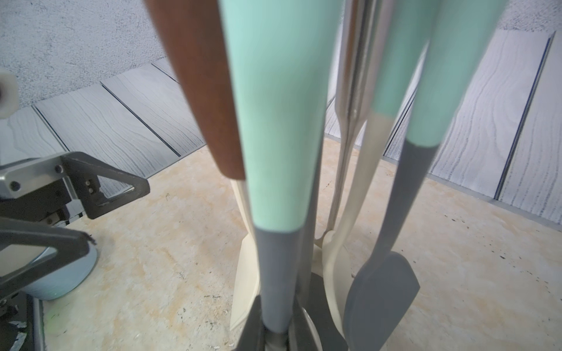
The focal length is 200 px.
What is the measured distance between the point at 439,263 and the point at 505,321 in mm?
86

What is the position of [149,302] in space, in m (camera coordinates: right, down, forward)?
(-0.216, 0.181, 0.331)

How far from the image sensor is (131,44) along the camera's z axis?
48.9cm

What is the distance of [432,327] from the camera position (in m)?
0.264

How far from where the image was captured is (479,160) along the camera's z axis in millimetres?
378

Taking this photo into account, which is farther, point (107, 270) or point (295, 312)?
point (107, 270)

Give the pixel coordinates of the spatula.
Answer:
(274, 137)

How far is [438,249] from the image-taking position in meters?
0.330

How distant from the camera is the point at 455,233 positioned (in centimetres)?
34.5

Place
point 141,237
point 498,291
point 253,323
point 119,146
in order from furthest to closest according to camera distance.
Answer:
1. point 119,146
2. point 141,237
3. point 498,291
4. point 253,323

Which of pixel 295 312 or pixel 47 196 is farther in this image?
pixel 47 196

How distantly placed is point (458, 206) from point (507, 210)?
0.257 ft

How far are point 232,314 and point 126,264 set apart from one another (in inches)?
9.79

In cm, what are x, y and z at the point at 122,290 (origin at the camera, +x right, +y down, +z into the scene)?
(-27.6, 17.2, 34.9)

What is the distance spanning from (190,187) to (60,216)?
312mm

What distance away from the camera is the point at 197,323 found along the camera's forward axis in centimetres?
30.1

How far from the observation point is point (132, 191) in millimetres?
218

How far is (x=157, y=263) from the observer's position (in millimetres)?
375
